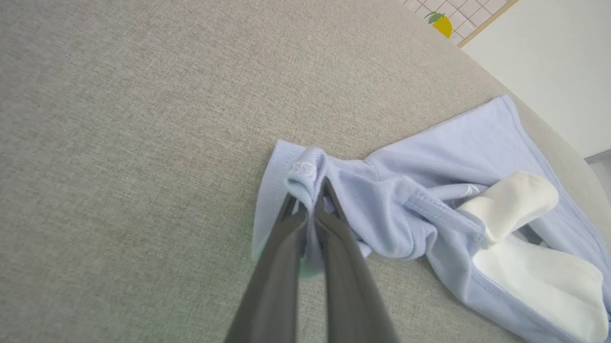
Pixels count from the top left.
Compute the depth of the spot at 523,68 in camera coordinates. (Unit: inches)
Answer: 40.3
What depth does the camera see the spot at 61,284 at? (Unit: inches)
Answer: 4.0
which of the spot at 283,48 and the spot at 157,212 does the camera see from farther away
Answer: spot at 283,48
